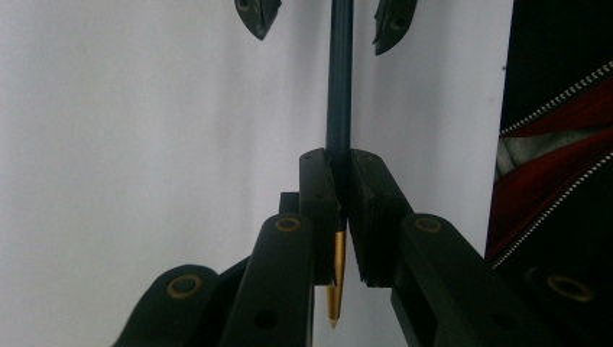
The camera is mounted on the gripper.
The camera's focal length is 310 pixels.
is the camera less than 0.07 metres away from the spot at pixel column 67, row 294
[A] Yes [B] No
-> B
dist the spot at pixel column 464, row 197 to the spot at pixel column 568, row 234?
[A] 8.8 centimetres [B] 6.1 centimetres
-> B
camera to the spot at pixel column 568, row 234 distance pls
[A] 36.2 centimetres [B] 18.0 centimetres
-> B
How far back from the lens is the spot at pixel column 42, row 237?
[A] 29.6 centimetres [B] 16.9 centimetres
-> B
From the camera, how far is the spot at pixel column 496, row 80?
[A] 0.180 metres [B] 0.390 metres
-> A
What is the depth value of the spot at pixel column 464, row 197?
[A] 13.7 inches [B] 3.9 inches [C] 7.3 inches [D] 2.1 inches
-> C
